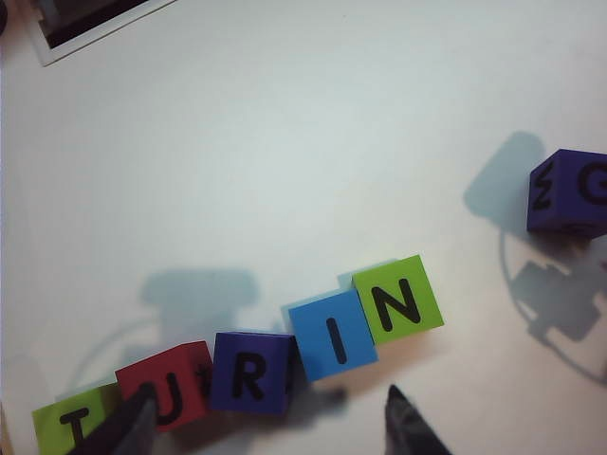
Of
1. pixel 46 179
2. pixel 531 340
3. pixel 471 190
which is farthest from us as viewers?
pixel 46 179

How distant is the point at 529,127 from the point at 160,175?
31.9 centimetres

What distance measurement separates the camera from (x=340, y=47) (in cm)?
39.5

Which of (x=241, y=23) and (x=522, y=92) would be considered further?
(x=241, y=23)

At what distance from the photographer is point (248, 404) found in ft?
0.94

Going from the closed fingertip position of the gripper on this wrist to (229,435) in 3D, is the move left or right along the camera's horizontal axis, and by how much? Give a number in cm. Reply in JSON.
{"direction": "left", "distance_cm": 5.4}

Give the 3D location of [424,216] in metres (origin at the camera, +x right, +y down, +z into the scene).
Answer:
(0.093, -0.010, 0.354)

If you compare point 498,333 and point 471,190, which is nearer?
point 498,333

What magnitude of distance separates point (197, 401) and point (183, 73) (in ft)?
0.95

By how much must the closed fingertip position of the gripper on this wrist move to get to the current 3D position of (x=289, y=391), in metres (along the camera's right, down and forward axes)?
(-0.007, 0.082, 0.223)

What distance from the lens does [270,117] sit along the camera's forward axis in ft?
1.26

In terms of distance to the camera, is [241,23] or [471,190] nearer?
[471,190]

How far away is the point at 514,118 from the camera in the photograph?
0.37 meters

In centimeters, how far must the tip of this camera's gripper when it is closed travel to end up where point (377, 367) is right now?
25.4

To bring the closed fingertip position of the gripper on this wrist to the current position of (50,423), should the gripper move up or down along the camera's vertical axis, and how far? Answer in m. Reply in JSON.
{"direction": "down", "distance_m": 0.065}

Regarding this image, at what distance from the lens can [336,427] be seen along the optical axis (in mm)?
325

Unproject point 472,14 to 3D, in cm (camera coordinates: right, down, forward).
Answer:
(14.5, -19.3, 39.1)

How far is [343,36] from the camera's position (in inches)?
15.64

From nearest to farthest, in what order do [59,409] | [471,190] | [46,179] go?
1. [59,409]
2. [471,190]
3. [46,179]

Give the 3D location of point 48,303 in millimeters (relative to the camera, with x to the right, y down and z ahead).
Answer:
(-222, 64, 366)

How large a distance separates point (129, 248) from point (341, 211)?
0.605ft

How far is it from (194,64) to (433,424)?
0.37 m

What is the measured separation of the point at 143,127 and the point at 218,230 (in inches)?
4.83

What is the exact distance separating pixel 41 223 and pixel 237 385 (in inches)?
9.36

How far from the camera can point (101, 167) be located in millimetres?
389

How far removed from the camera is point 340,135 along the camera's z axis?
0.38m

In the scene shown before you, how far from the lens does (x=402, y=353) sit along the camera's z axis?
33.2 centimetres
